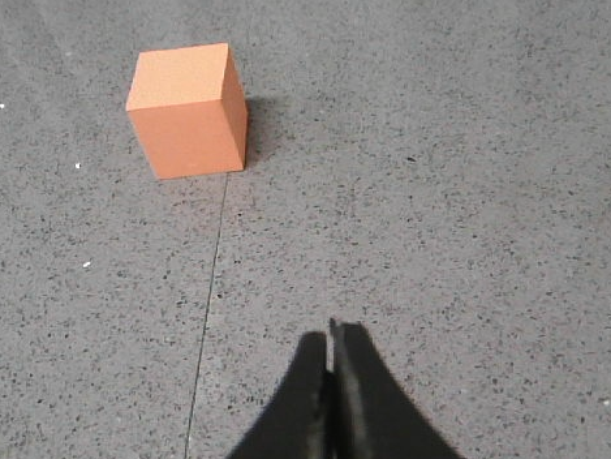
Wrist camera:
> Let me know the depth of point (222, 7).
57.0 centimeters
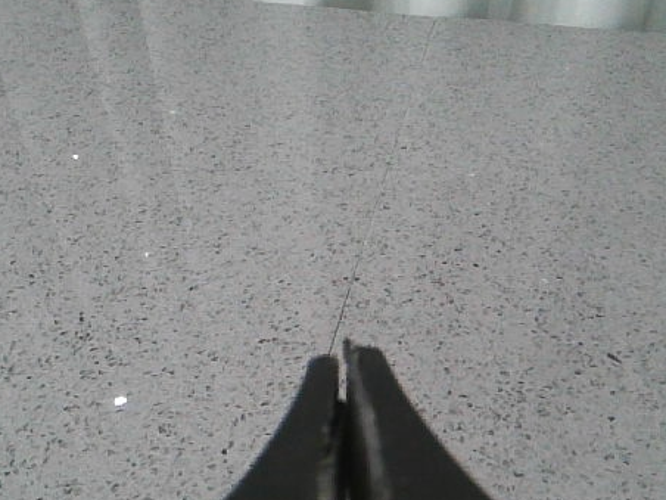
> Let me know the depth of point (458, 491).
7.6 centimeters
